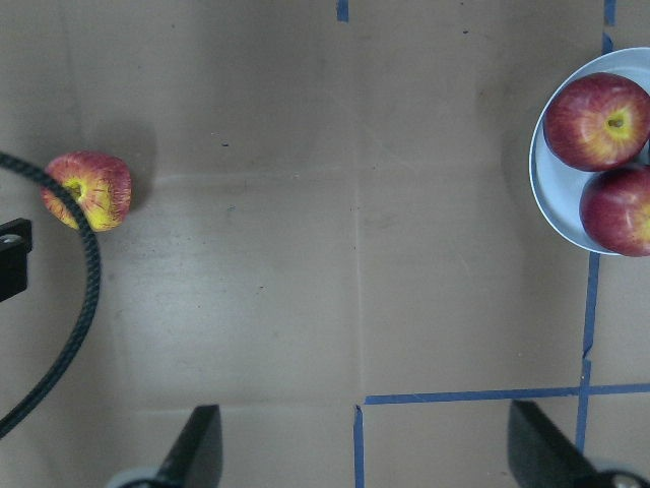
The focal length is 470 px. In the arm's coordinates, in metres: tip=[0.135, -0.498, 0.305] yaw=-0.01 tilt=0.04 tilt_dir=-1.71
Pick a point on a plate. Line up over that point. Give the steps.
Plate: at (559, 183)
Spot straight below the gripper: (343, 260)
Offset right in the image ≈ 0.199 m
Offset up in the image ≈ 0.070 m
Image right, in the arm's axes = (cos(yaw), sin(yaw)) = (cos(-0.01), sin(-0.01)) = (1.000, -0.010)
Image up, in the arm's axes = (-sin(yaw), cos(yaw)) = (0.010, 1.000)
Move = offset right · image right + offset up · image up = 0.199 · (1.000, -0.010) + 0.070 · (0.010, 1.000) = (0.200, 0.068) m
Target = tip + move = (0.135, -0.498) + (0.200, 0.068) = (0.335, -0.430) m
Length of the move = √(0.200² + 0.068²) = 0.211 m
Lined up before moving (within 0.02 m)? 0.211 ≥ 0.02, so no
